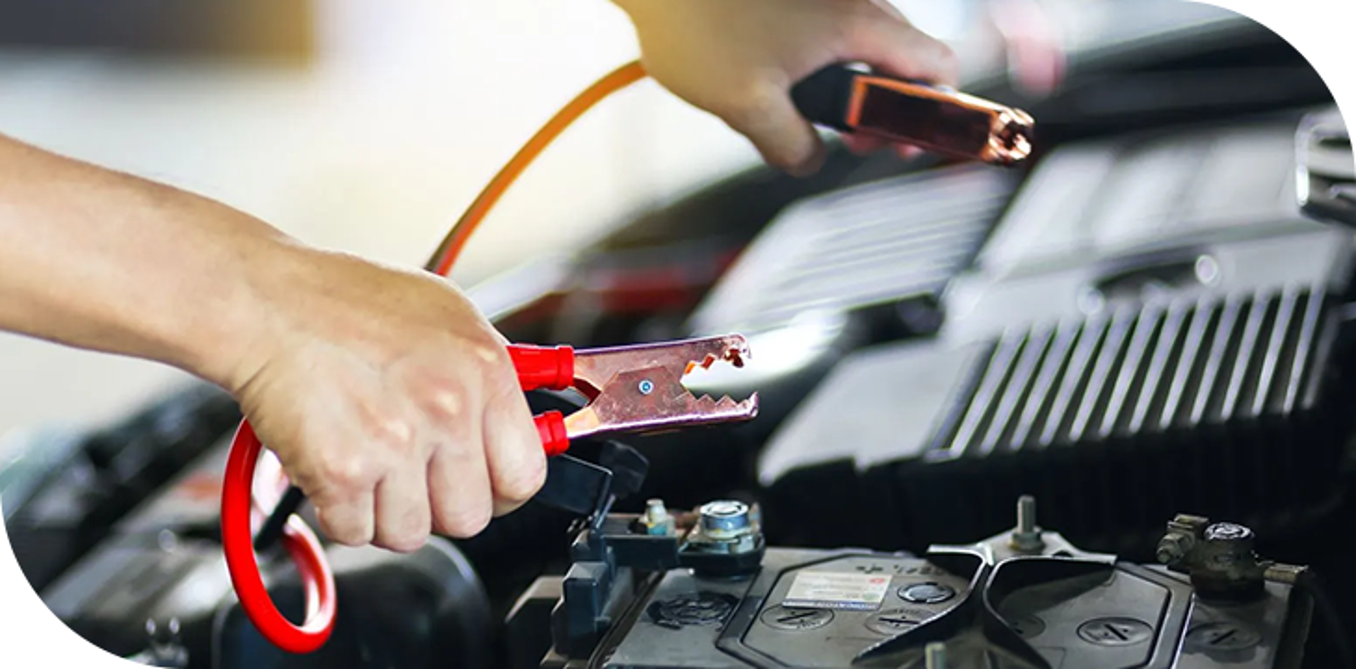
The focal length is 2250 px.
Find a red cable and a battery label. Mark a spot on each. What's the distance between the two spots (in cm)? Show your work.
Red cable: pixel (249, 443), depth ≈ 76.1 cm
Battery label: pixel (836, 591), depth ≈ 82.6 cm
Offset in the image plane ≈ 21.1 cm
Depth offset = 82.6 − 76.1 = 6.5 cm
Straight-line distance = √(offset in the image plane² + depth offset²) = √(21.1² + 6.5²) = 22.1 cm
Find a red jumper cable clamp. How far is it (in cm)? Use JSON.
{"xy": [630, 387], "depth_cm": 76.3}
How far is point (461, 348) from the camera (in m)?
0.72
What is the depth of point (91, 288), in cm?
68.6
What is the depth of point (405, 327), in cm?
71.2
